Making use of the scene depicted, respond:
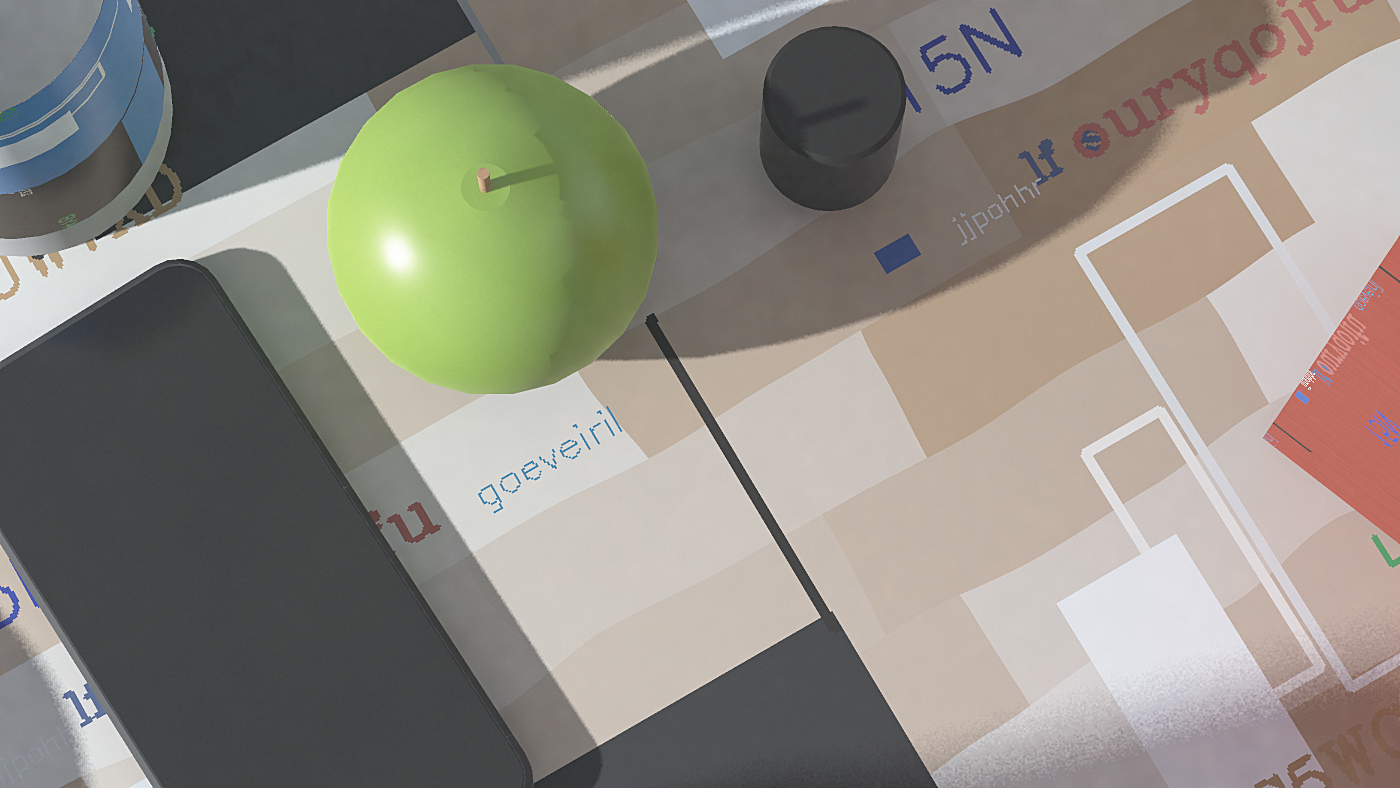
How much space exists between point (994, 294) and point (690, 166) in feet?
0.243

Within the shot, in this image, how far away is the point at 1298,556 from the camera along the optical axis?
85.0 cm

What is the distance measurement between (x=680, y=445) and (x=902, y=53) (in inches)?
4.10

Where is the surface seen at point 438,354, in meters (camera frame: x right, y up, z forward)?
(-0.055, 0.008, 0.812)

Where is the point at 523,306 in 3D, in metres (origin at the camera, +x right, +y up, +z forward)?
(-0.037, 0.018, 0.803)

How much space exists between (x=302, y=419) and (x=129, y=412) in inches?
1.49

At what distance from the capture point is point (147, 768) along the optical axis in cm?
83.1

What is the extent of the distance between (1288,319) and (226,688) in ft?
0.816

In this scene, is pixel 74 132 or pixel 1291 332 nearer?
pixel 74 132

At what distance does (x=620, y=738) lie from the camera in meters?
0.841

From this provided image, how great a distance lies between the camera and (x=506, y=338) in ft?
2.645

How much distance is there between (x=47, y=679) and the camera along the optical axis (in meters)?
0.843

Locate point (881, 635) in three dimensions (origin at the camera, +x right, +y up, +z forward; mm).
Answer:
(40, -53, 846)

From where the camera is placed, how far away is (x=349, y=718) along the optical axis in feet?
2.733

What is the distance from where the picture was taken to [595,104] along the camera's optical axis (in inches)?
32.46

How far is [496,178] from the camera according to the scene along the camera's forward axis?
31.53 inches

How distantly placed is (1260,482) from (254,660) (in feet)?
0.736

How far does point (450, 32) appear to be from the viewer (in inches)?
34.53

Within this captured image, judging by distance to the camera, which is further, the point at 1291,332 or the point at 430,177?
the point at 1291,332
